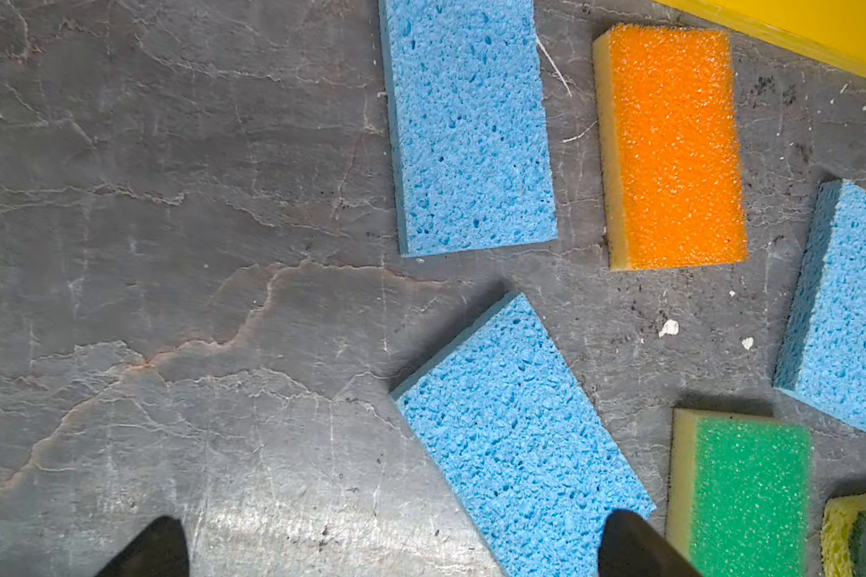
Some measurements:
Suppose the orange sponge at pixel (666, 76) leans over sideways onto the light blue sponge at pixel (865, 262). Which side of the orange sponge at pixel (666, 76) should be propped, right or left, camera's view?
right
If the arm picks up objects in order from the right of the image to the left, which does it grab first, the light blue sponge at pixel (865, 262) or the orange sponge at pixel (666, 76)?
the light blue sponge
